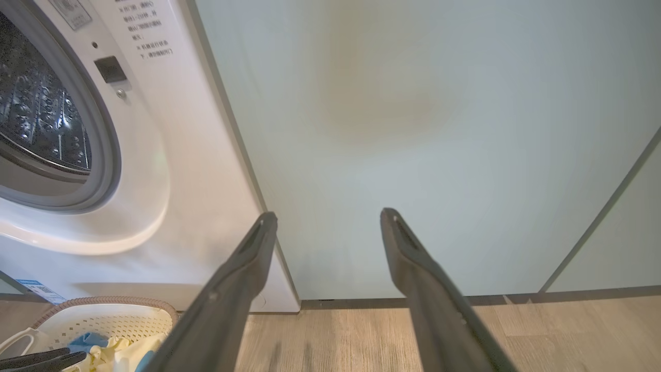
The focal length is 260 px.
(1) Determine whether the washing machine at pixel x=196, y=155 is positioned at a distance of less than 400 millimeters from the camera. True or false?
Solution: True
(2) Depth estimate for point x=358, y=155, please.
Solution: Around 26 centimeters
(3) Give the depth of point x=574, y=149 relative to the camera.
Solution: Around 25 centimeters
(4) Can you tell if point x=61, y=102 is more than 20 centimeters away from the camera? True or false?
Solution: True
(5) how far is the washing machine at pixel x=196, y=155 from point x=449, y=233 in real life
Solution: Around 32 centimeters
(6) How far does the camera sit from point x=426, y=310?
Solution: Around 7 centimeters
